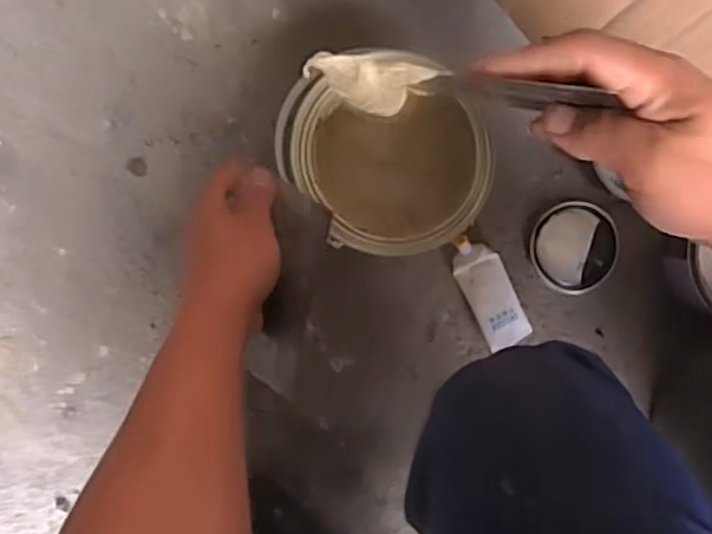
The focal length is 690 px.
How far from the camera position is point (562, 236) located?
695 mm

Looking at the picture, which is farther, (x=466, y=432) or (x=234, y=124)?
(x=234, y=124)

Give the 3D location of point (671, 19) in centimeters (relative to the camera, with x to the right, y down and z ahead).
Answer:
(18.5, -14.4, 37.4)

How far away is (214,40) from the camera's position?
704 millimetres

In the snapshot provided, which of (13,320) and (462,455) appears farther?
(13,320)

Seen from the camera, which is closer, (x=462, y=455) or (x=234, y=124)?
(x=462, y=455)

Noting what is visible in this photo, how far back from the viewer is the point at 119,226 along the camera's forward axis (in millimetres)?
706

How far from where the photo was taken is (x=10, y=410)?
72.1 cm

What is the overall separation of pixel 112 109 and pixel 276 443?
0.36 meters

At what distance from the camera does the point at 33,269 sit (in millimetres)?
715

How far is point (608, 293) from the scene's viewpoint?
70.1 centimetres

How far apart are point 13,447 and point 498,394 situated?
0.51 meters

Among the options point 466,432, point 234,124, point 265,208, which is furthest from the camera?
point 234,124

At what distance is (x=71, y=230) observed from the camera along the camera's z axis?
0.71 meters

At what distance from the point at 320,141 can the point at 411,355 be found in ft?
0.75

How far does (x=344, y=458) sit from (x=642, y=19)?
509 mm

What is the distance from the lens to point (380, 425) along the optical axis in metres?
0.71

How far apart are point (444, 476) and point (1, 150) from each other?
0.52m

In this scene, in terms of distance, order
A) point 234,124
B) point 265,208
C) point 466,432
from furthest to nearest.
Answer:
1. point 234,124
2. point 265,208
3. point 466,432

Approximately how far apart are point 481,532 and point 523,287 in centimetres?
32.9

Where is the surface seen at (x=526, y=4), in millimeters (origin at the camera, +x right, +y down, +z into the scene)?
(112, -168, 429)

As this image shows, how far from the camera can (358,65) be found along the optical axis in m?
0.32

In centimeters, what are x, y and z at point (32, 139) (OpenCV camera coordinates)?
(-28.9, -11.8, 70.9)
